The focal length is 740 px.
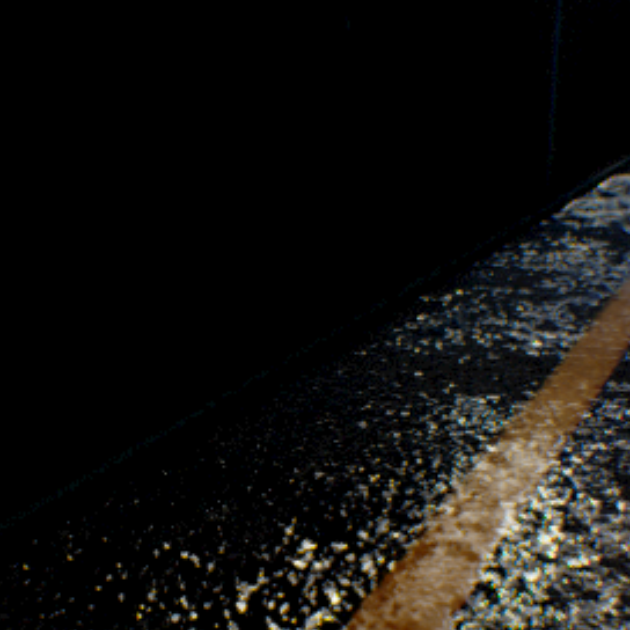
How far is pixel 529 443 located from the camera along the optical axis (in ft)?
5.71

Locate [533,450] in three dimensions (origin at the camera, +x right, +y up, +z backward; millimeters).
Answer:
(463, -311, -1704)

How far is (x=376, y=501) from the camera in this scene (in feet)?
4.91

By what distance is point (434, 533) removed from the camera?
1.37 m

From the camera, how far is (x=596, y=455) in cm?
167

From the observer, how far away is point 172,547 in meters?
1.34

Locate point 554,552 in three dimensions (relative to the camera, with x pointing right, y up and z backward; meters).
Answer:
(0.40, -0.41, -1.31)

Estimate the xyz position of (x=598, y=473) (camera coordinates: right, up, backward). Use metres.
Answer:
(0.56, -0.33, -1.59)

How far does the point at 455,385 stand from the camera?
213 centimetres

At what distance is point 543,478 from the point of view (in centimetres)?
157

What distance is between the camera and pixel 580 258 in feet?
12.0

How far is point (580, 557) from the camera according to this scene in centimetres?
129
